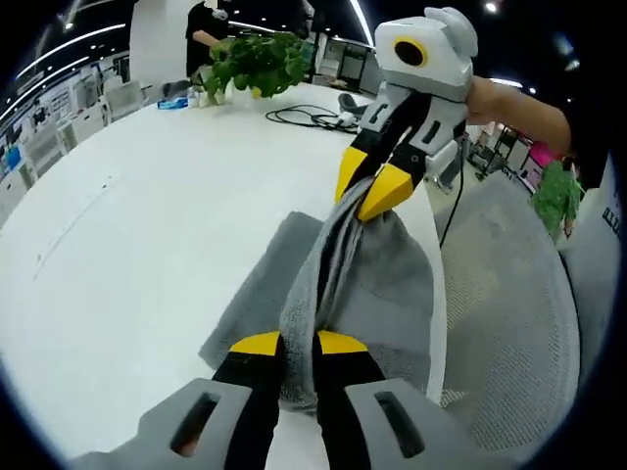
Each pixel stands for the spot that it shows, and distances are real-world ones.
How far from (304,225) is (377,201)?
0.098m

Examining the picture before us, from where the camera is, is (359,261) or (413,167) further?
(359,261)

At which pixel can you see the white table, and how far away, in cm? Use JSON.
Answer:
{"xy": [147, 224], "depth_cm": 21.3}

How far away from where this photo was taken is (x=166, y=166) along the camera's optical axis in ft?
0.992

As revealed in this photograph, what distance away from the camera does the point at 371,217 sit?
0.543ft

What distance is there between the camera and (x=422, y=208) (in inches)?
14.15

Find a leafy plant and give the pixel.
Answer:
(261, 60)

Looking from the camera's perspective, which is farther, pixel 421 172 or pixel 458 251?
pixel 458 251

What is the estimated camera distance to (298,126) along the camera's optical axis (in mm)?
517

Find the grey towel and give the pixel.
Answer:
[387, 294]

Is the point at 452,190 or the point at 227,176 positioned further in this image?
the point at 452,190

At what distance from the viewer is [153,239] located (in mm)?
201

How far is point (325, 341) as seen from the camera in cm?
9.4

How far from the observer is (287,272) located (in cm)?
18.1

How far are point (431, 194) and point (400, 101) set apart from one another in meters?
2.501

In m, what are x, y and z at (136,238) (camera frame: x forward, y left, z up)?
(0.195, 0.214, 0.001)

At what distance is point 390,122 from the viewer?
14.9 cm

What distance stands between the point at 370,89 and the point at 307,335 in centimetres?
675.3

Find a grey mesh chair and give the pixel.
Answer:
(501, 324)

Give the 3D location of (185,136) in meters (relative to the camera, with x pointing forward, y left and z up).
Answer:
(0.396, 0.295, 0.248)

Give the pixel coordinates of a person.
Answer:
[207, 21]

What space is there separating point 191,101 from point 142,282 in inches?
28.34
